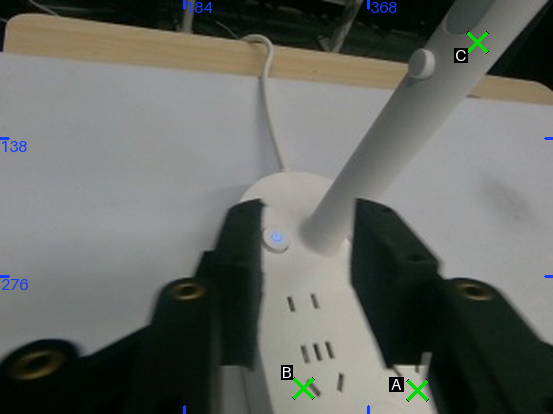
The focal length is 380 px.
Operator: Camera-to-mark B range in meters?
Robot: approximately 0.159 metres
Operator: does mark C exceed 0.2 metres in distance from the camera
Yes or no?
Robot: no
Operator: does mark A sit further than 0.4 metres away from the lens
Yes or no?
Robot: no
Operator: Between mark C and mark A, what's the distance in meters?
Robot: approximately 0.150 metres
